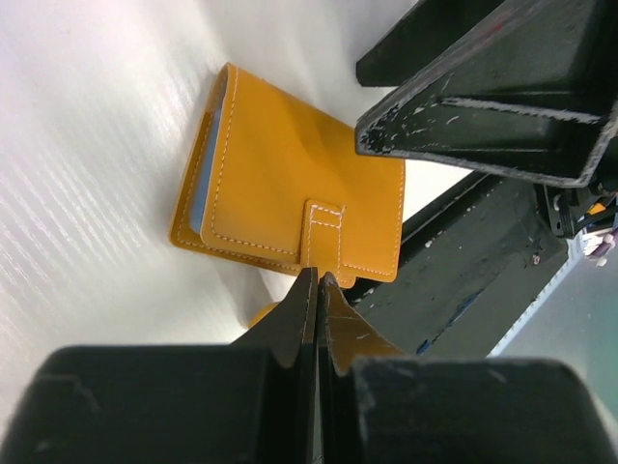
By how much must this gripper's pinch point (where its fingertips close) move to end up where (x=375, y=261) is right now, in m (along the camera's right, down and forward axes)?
(0.028, -0.005, 0.031)

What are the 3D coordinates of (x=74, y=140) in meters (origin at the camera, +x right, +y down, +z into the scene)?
(-0.086, -0.033, 0.135)

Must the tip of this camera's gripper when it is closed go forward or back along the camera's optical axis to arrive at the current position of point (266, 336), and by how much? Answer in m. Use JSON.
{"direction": "back", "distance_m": 0.066}

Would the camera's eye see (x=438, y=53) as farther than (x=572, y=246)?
No

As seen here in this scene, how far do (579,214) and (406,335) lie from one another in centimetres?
21.8

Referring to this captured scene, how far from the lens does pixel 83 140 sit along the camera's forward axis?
0.136 m

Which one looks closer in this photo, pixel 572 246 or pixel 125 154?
pixel 125 154

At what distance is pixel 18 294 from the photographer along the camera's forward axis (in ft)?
0.430

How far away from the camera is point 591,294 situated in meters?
0.391

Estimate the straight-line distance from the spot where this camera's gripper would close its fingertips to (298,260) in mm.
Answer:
12

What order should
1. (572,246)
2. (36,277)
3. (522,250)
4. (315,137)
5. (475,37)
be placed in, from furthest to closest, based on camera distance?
(572,246) → (522,250) → (315,137) → (36,277) → (475,37)

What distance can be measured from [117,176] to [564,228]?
34.0 cm

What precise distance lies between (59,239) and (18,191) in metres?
0.020

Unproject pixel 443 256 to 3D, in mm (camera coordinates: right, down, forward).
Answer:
(87, 16, 253)

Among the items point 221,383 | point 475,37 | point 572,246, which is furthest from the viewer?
point 572,246

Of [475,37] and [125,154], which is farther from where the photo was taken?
[125,154]

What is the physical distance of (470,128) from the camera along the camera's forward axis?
13.4 cm

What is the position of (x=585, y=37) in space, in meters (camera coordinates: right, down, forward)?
(0.080, -0.057, 0.110)

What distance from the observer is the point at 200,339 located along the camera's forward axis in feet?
0.556

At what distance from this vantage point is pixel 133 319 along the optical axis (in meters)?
0.153

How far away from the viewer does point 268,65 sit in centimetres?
17.2

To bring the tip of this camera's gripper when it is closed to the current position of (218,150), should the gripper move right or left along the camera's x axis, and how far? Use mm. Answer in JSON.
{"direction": "left", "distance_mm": 36}

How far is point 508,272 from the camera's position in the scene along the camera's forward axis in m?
0.294

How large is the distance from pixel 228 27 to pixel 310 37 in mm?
42

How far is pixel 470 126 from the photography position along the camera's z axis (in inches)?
5.25

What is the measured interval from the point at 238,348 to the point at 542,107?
0.127 metres

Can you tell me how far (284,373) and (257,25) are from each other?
166 mm
